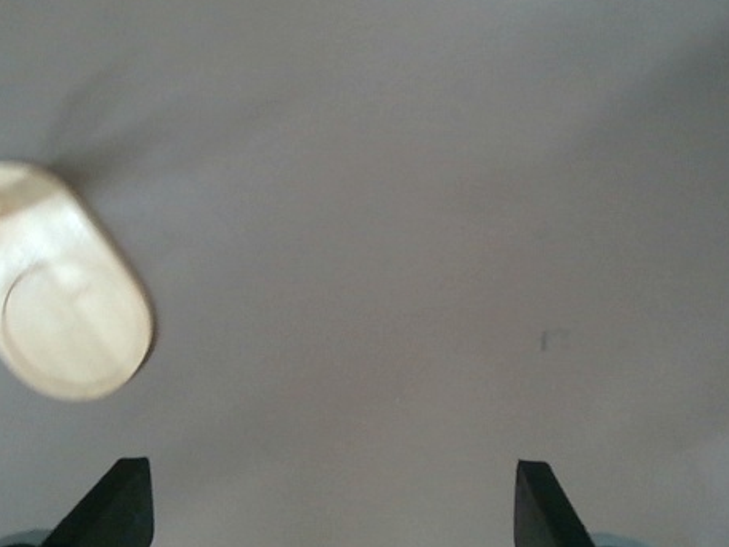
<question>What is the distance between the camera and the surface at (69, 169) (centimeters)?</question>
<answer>52.3 centimeters</answer>
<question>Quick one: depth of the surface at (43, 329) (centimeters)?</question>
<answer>54.5 centimeters</answer>
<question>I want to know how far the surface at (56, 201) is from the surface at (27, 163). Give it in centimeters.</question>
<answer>4.2 centimeters</answer>
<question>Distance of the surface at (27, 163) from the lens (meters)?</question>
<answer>0.520 meters</answer>
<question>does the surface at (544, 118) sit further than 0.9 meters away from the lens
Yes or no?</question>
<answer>no</answer>
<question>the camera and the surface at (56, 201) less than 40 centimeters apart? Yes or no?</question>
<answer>no</answer>
